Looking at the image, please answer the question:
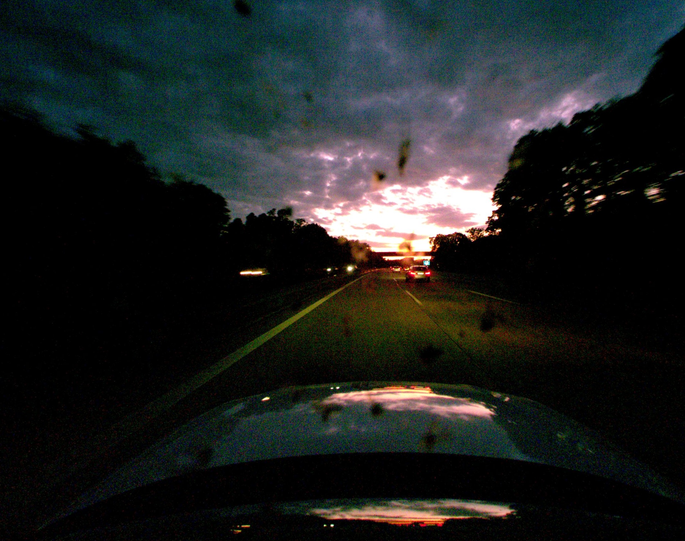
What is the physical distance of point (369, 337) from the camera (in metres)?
6.49

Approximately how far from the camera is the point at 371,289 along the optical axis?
63.2 feet

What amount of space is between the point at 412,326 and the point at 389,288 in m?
12.4

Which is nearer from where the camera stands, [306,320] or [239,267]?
[306,320]

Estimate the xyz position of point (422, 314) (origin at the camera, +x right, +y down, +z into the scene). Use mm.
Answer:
(2368, 1297, 9120)

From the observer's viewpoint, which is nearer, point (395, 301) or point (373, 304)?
point (373, 304)

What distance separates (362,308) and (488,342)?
17.9ft

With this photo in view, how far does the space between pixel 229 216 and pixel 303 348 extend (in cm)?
6195

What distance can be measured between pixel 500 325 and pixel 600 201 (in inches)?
2150

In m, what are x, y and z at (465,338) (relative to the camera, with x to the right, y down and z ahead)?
(2.46, 1.34, 6.09)

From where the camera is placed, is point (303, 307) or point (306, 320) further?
point (303, 307)

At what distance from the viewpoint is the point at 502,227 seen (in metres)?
66.4

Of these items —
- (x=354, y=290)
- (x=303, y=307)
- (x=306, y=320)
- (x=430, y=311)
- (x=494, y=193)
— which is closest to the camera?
(x=306, y=320)

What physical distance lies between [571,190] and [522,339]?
179 ft

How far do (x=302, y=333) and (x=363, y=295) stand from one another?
8.64 meters

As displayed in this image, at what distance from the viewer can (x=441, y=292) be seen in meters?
16.4

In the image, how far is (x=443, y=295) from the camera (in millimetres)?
14649

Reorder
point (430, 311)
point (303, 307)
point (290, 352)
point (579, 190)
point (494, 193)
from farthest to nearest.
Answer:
point (494, 193) > point (579, 190) > point (303, 307) > point (430, 311) > point (290, 352)

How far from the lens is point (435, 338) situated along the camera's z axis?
620 centimetres

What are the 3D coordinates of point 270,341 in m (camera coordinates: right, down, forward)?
(-1.42, 1.38, 6.41)

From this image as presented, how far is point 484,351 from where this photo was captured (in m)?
5.23

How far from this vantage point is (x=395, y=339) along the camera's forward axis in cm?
612

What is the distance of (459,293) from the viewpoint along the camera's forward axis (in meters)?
15.7
